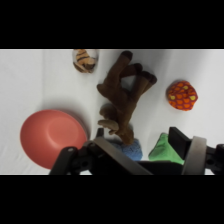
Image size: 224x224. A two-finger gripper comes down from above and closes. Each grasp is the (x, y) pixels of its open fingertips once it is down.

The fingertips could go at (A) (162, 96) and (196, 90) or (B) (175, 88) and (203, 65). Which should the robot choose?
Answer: A

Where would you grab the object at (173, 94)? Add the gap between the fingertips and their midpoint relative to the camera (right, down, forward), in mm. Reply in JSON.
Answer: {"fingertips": [[170, 109], [192, 82]], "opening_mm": 81, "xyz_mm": [175, -44, 306]}

